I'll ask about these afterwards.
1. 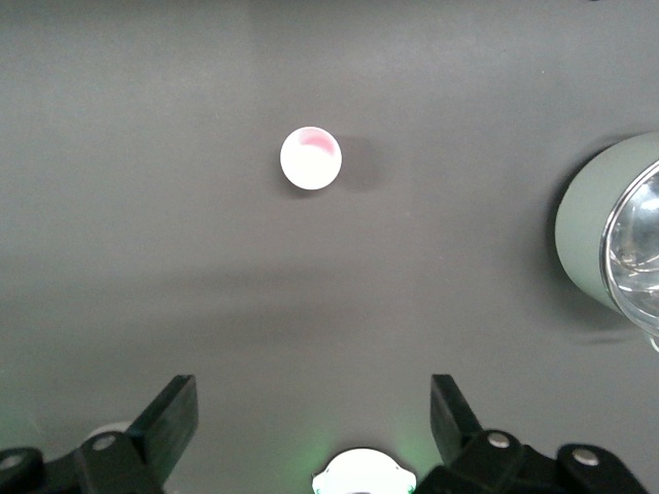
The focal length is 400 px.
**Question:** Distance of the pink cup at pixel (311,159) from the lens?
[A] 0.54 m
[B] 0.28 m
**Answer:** [A]

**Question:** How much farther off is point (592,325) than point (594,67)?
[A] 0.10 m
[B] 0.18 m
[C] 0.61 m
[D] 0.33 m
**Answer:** [A]

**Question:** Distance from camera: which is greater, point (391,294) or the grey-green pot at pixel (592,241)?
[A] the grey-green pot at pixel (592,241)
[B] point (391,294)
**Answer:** [B]

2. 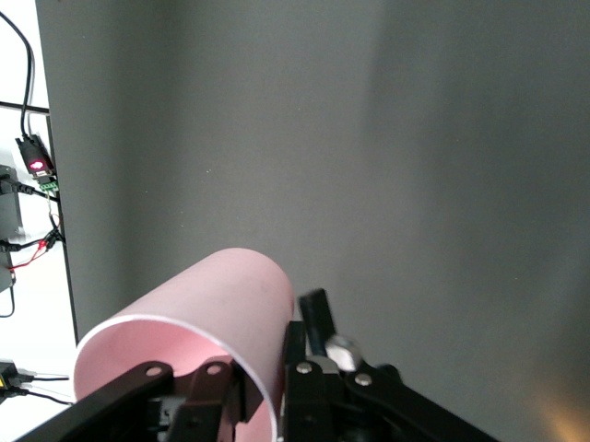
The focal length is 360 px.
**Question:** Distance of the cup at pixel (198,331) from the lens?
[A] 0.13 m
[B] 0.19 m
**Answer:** [A]

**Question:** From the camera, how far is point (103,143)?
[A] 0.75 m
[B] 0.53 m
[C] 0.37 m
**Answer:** [B]

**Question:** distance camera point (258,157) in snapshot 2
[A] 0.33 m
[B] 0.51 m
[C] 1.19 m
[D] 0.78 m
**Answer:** [B]

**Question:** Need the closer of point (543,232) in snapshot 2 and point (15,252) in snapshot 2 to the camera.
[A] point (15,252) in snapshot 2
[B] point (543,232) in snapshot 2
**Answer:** [B]

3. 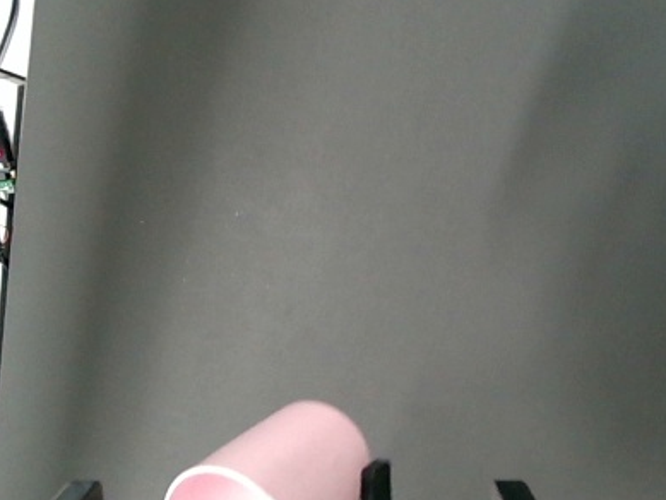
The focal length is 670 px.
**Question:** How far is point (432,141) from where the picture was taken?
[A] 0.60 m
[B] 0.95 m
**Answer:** [A]

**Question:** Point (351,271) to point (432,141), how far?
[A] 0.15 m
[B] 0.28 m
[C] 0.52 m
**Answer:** [A]

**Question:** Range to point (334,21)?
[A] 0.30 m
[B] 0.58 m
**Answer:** [B]

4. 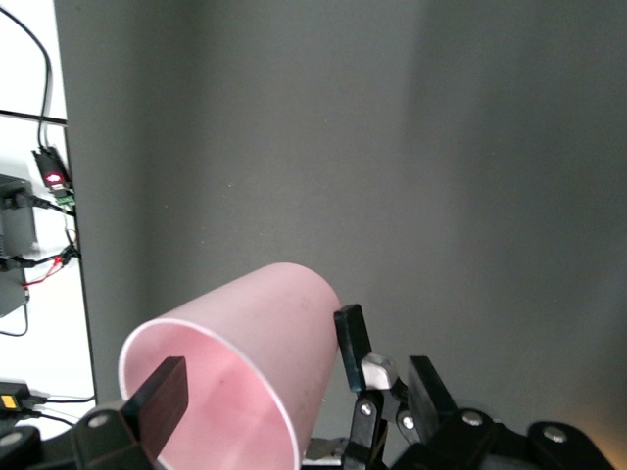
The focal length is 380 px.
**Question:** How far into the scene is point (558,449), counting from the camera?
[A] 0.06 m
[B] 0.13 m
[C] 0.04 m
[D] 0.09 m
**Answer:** [D]

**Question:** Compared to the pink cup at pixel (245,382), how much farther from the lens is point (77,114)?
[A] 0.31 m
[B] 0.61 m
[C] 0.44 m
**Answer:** [A]

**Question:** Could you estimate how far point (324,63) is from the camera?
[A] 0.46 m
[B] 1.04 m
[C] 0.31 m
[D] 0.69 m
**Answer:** [A]

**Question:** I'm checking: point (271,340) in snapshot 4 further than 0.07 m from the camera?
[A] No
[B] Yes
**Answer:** [B]

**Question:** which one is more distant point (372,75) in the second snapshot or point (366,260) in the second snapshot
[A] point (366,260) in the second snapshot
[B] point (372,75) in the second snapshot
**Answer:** [A]

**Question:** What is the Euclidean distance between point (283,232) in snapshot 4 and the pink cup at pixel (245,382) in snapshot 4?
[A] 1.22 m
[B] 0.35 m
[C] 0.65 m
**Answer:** [B]

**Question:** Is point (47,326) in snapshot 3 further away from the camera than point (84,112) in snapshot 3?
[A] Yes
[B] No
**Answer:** [A]

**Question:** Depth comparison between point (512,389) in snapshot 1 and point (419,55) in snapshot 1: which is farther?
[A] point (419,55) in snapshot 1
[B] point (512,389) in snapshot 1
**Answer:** [B]

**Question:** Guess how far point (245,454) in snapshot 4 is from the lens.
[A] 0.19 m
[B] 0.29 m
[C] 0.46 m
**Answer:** [A]

